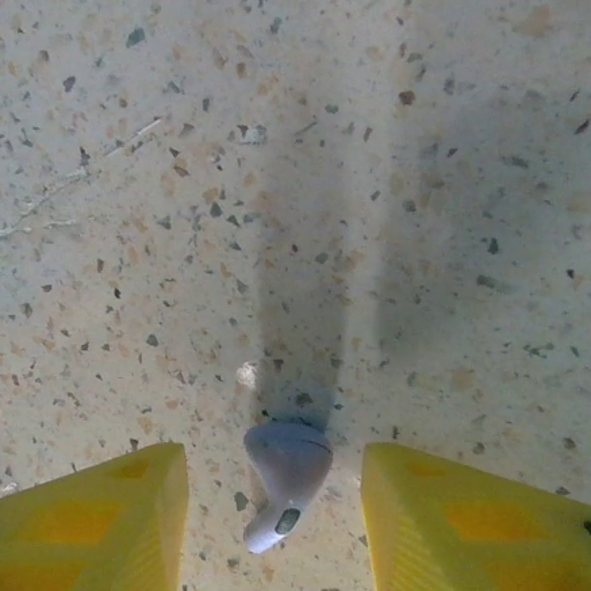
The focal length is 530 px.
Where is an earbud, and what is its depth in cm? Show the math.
Position in the image: (287, 474)
Endpoints: (288, 422), (288, 533)
Size in the image = 533 - 422 = 111 px
Physical size: about 2.0 cm
Depth = focal length * physical size / size in the image = 530 * 2.0 / 111 = 9.5 cm
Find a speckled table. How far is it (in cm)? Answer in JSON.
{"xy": [103, 145], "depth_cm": 11.1}
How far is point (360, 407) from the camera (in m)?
0.098
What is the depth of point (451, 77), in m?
0.083
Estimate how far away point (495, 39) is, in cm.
8.0
